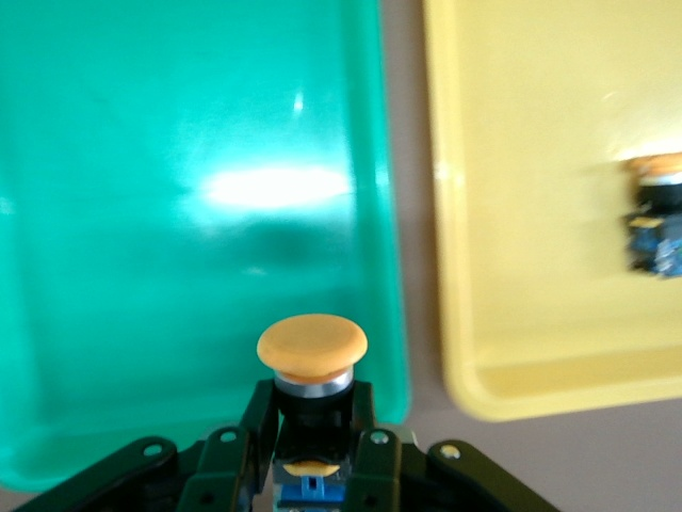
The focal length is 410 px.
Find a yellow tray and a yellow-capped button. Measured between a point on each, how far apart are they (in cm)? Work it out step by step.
Yellow tray: at (552, 91), depth ≈ 26.6 cm
Yellow-capped button: at (311, 349), depth ≈ 14.1 cm
Difference in the image plane ≈ 20.3 cm
Depth difference = 26.6 - 14.1 = 12.5 cm
Distance = √(difference in the image plane² + depth difference²) = √(20.3² + 12.5²) = 23.8 cm
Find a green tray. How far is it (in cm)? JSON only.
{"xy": [195, 173], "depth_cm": 25.2}
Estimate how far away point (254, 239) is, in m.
0.26
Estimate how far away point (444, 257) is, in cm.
24.5
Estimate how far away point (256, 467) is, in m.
0.12
